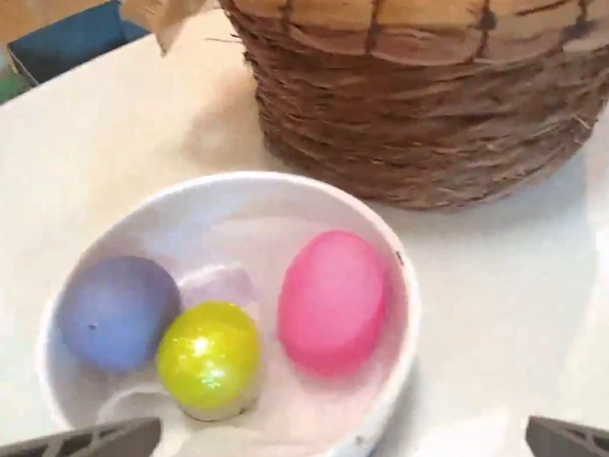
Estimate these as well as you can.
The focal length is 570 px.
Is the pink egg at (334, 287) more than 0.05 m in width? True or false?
False

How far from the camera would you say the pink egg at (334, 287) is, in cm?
20.4 cm

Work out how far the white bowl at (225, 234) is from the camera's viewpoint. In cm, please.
25.1 cm

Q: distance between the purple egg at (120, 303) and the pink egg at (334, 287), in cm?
7.5 cm

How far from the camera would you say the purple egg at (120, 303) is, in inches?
7.7 in

